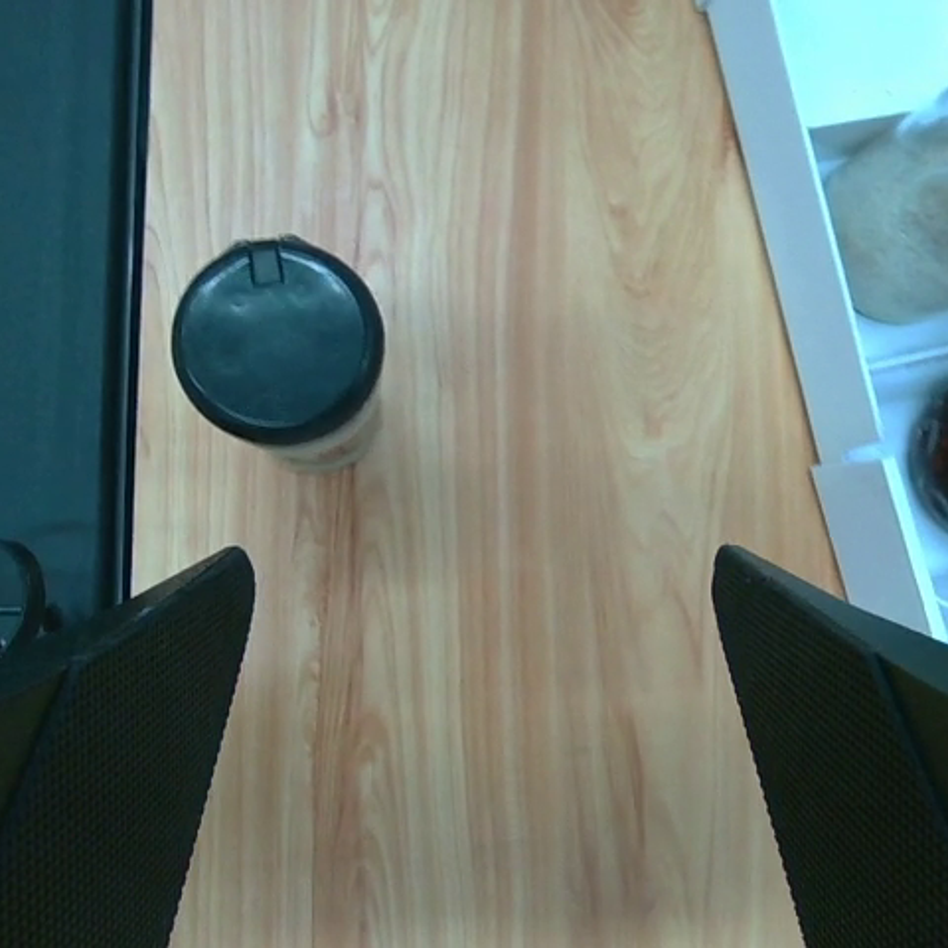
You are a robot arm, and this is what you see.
Q: In three-dimensional space, how far apart are the small black-capped spice jar at <275, 324> and the white divided plastic tray at <820, 74>? A rough figure will do. Answer in a sentence.
A: The vector from the small black-capped spice jar at <275, 324> to the white divided plastic tray at <820, 74> has a length of 240 mm.
Q: What's the small black-capped spice jar at <275, 324>'s width? A rough figure will do. Answer in a sentence.
A: The physical width of the small black-capped spice jar at <275, 324> comes out to 42 mm.
Q: Which of the white divided plastic tray at <820, 74> and the small black-capped spice jar at <275, 324> is at the greater distance from the camera? Answer in a sentence.
A: Of the white divided plastic tray at <820, 74> and the small black-capped spice jar at <275, 324>, the one with the larger depth is the white divided plastic tray.
